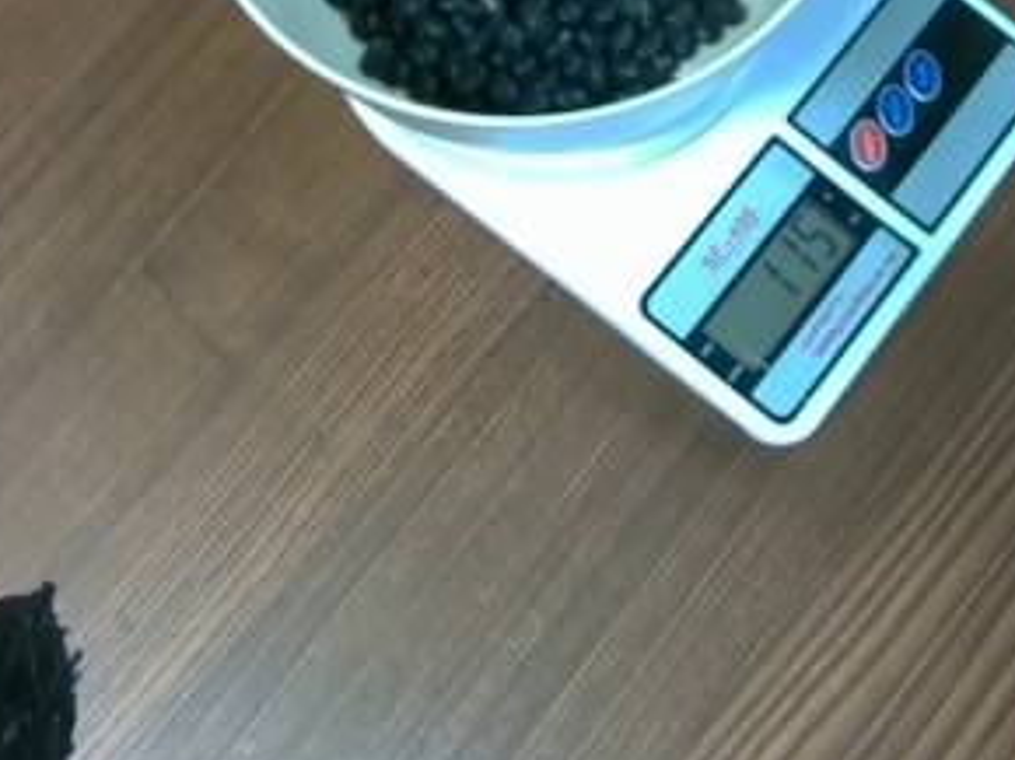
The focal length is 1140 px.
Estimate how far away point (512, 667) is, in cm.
32.4
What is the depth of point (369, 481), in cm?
33.8
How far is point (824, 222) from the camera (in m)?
0.338
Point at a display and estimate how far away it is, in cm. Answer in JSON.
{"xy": [796, 264], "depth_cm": 33.5}
